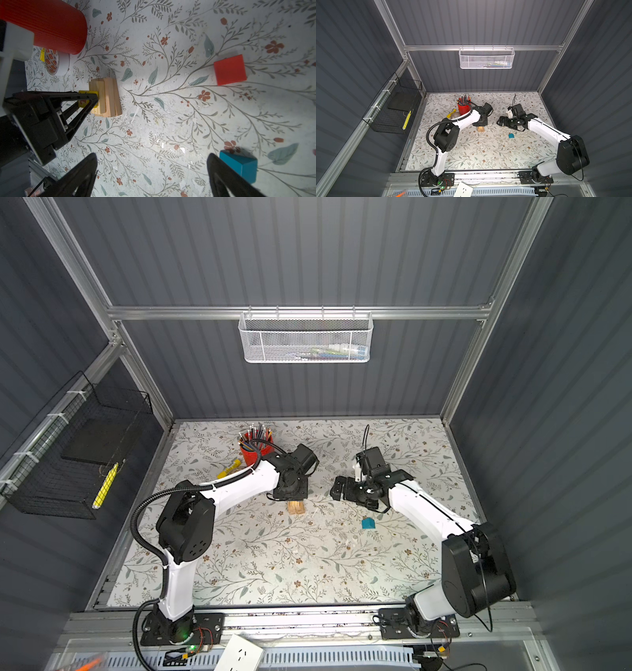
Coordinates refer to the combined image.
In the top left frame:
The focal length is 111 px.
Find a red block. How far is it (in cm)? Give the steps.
Pixel: (230, 69)
Endpoints: (227, 58), (232, 83)
Size in the image = √((232 - 227)² + (83 - 58)²) = 25 px
True size ≈ 3.0 cm
Distance = focal length · true size / size in the image = 111 · 3.0 / 25 = 13.3 cm
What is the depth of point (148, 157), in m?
0.221
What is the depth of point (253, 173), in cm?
14.2
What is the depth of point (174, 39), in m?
0.180
